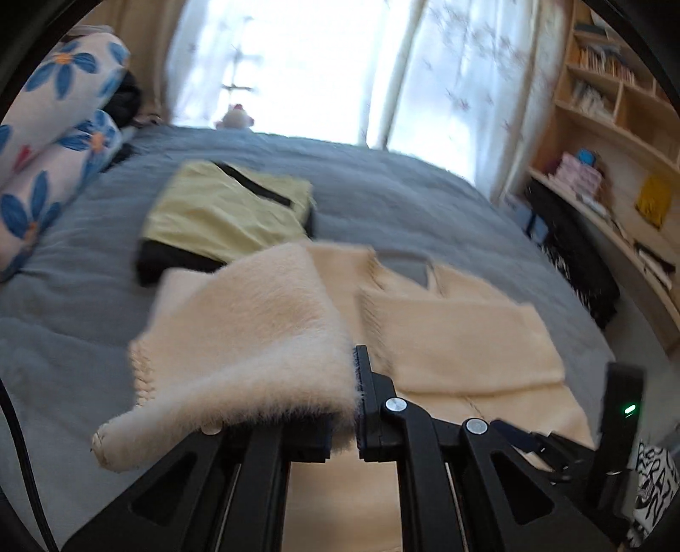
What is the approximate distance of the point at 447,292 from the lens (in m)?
0.389

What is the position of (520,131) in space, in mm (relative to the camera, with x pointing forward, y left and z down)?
(980, -991, -858)

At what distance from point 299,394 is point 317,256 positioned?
277 millimetres

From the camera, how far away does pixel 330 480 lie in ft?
0.557

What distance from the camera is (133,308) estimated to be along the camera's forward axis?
24.4 centimetres

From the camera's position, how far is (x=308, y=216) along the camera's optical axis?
1.413ft

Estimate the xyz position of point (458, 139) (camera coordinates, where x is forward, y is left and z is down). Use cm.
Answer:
(115.4, -65.1, -81.2)

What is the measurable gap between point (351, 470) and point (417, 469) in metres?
0.169

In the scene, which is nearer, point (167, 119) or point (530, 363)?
point (530, 363)

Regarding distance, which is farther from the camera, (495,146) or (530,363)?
(495,146)

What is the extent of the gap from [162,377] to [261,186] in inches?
17.19

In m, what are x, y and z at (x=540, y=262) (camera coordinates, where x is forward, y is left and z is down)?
(0.678, -0.667, -0.089)

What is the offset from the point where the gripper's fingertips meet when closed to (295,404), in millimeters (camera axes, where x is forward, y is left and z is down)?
(-63, 12, -3)

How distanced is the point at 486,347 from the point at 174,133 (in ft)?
3.936

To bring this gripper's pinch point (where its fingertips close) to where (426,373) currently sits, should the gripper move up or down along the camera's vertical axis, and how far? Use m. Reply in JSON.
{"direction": "down", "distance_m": 0.060}

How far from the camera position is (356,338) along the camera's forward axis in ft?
0.931

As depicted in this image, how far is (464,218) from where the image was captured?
70.6 centimetres

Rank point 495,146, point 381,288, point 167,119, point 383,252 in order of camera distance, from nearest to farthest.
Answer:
point 381,288
point 383,252
point 167,119
point 495,146

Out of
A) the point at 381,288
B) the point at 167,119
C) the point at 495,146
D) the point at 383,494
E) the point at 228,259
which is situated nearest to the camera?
the point at 383,494

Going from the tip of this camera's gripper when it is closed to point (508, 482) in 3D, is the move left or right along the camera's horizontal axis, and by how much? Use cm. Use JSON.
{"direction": "right", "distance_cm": 4.4}

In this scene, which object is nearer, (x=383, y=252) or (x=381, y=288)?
(x=381, y=288)

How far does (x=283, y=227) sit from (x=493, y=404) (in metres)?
0.375

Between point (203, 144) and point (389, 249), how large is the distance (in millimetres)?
698

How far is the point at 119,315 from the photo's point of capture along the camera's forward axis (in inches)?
9.05

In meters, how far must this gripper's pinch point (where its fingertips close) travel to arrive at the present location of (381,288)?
0.243

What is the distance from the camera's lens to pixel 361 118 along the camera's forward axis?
3.344 feet

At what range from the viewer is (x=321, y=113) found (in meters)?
1.000
